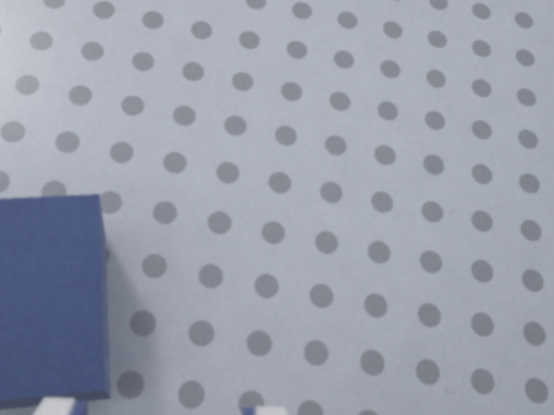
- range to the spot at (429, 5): 24 cm
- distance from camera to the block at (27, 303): 14 cm
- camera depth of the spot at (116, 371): 17 cm
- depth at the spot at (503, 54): 23 cm
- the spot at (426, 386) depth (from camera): 19 cm
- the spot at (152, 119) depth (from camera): 20 cm
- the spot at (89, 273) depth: 15 cm
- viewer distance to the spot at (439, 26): 23 cm
